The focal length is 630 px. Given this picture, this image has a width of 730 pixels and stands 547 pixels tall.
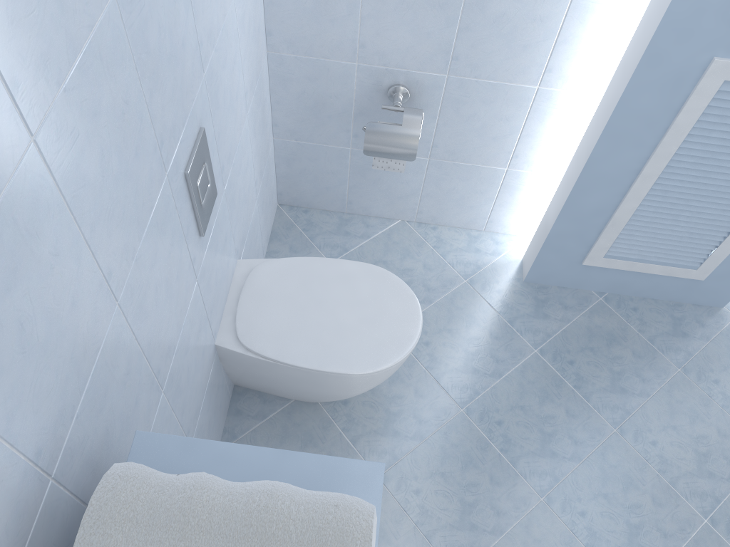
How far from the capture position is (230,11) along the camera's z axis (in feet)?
4.34

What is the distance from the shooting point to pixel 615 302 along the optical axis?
2.18 metres

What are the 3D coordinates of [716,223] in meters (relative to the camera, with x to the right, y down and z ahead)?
(1.02, -0.15, 1.83)

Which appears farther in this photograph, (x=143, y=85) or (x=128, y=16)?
(x=143, y=85)

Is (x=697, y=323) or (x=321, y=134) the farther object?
(x=697, y=323)

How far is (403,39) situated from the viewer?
5.48 feet

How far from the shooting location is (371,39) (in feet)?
5.51

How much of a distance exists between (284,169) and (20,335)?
154 cm

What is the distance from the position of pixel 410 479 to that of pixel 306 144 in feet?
3.54

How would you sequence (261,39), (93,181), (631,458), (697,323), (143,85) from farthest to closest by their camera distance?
(697,323), (631,458), (261,39), (143,85), (93,181)

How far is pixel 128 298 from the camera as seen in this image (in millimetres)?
959

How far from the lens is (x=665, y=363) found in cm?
206

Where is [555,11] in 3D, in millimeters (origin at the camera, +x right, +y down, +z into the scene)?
(469, -645, 1556)

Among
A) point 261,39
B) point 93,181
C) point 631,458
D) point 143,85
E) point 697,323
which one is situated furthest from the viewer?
point 697,323

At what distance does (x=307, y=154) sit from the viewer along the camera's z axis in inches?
81.7

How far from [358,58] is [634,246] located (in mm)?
1020

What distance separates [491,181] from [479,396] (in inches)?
27.5

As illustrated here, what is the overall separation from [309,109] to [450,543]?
1307 millimetres

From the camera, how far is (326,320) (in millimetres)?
1628

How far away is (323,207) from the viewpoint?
230cm

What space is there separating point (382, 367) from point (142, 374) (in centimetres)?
66

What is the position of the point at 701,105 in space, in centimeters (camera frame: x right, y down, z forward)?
(79, -40, 149)

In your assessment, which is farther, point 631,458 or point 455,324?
point 455,324
